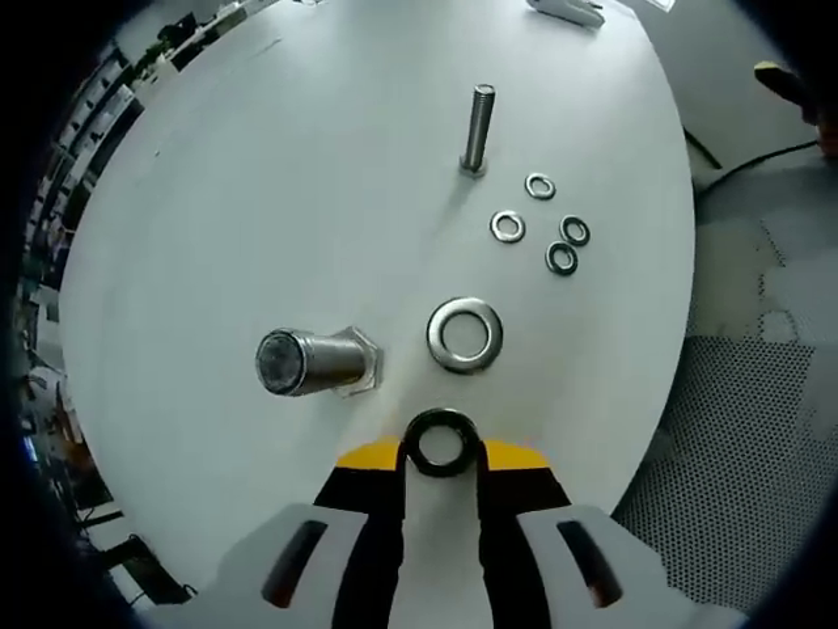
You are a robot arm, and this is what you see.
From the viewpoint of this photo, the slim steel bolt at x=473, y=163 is 13.6 centimeters away.
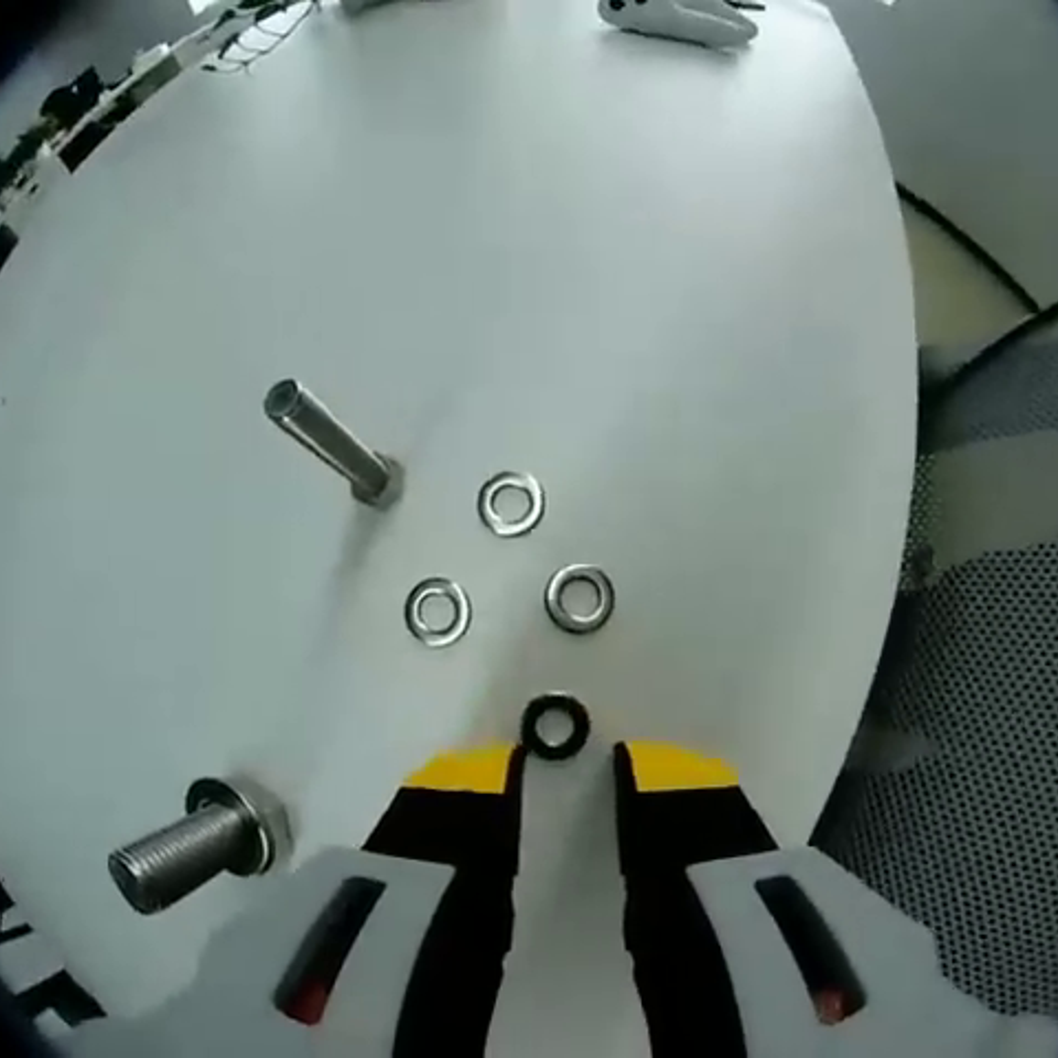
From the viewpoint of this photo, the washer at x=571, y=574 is 13.4 centimeters away.
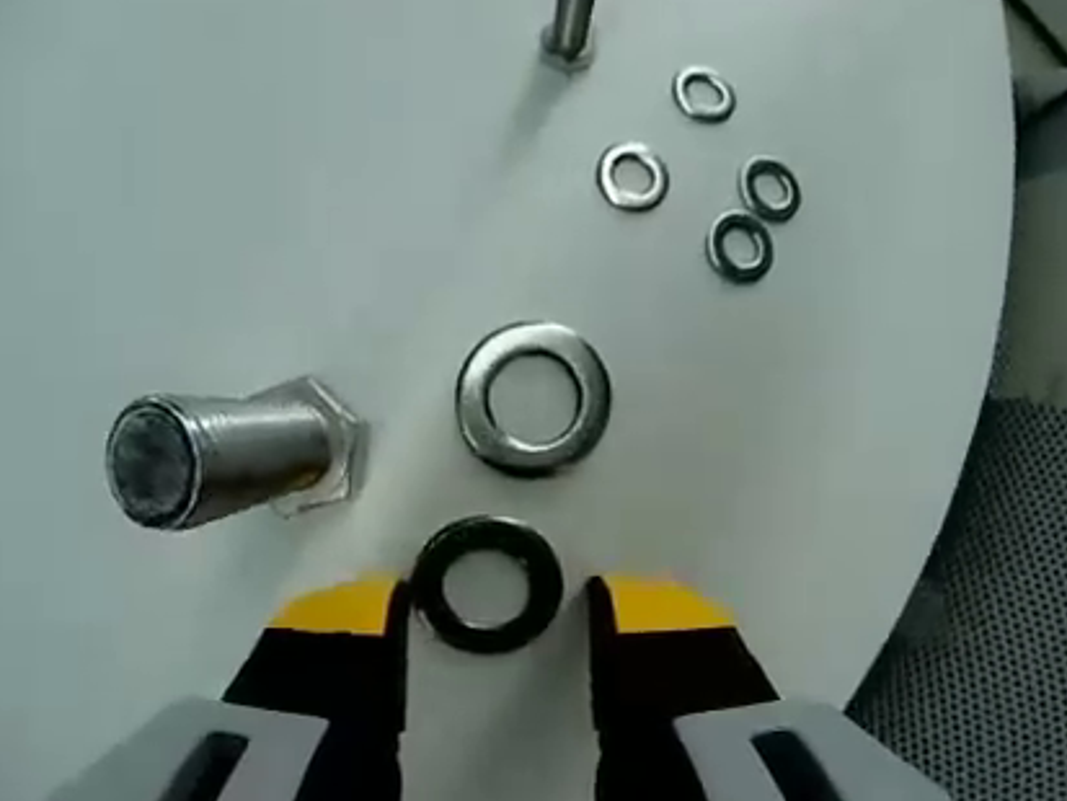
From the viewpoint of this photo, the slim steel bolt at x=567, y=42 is 13.3 centimeters away.
